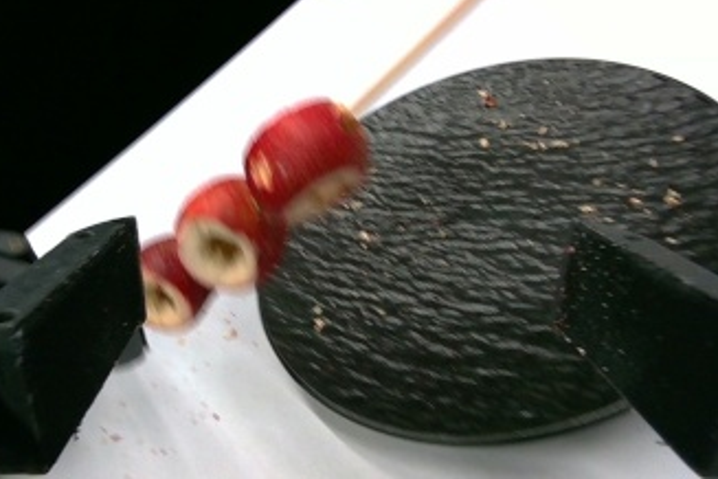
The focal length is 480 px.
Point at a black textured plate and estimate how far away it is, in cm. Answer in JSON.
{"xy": [407, 297], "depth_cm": 20.8}
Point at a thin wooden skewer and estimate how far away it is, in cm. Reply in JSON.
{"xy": [385, 84], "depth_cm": 36.0}
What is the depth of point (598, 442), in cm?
14.9
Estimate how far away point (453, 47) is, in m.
0.350
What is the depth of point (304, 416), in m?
0.204
